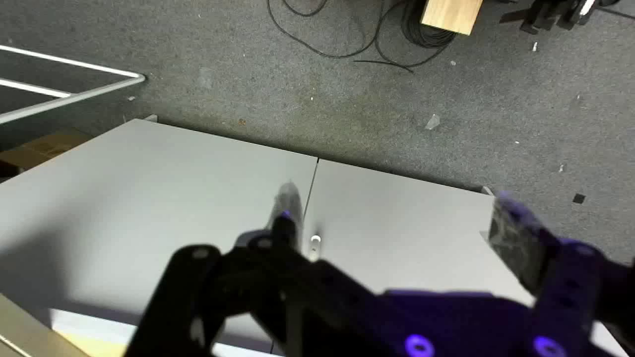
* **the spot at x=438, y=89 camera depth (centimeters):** 111
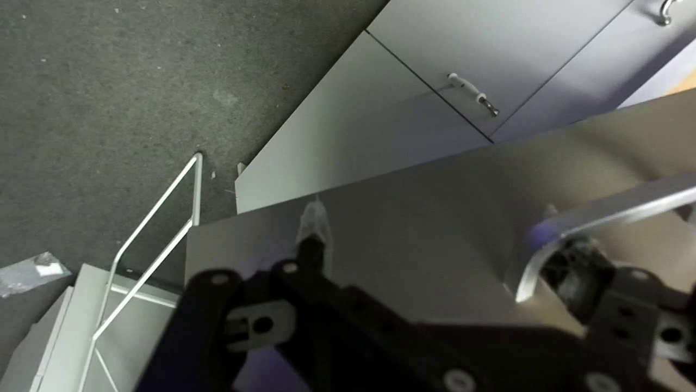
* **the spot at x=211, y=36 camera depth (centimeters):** 106
